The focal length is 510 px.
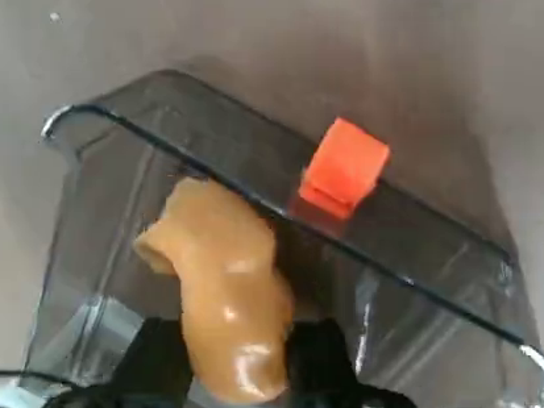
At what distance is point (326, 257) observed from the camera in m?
0.164

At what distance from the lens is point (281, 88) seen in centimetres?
14.3

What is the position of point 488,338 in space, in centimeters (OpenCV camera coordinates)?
(6.7, 4.2, 15.8)

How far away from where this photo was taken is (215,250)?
0.128 metres

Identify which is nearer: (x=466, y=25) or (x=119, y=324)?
(x=466, y=25)

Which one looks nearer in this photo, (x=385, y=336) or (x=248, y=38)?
(x=248, y=38)

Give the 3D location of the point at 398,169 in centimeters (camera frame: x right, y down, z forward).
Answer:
(3.5, -1.0, 14.2)

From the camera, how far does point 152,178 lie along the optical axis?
0.174 metres

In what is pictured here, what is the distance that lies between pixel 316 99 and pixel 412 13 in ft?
0.111

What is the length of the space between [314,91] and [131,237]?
3.68 inches

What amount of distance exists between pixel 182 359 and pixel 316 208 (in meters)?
0.049

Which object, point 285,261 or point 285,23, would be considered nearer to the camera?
point 285,23

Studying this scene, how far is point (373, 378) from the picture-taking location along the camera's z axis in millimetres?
183

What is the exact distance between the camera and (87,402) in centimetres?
10.1

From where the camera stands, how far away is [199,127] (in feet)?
0.452

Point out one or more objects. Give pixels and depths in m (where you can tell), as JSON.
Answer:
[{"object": "orange handle", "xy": [344, 166], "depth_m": 0.114}, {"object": "clear drawer", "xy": [416, 255]}]

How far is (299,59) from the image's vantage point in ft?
0.449

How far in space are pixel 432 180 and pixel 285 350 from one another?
0.061 meters
